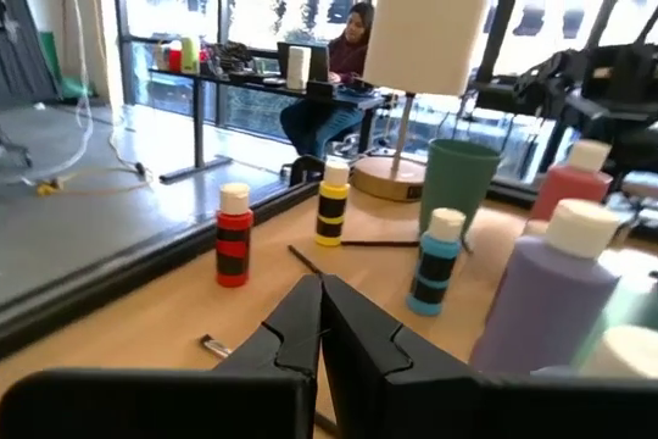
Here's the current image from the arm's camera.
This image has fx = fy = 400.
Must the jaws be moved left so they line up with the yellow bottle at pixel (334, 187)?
No
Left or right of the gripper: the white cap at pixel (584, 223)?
For the white cap at pixel (584, 223), it's right.
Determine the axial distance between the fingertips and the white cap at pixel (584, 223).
0.085m ahead.
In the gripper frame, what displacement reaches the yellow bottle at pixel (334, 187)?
It's 0.050m right, 0.059m down and 0.342m forward.
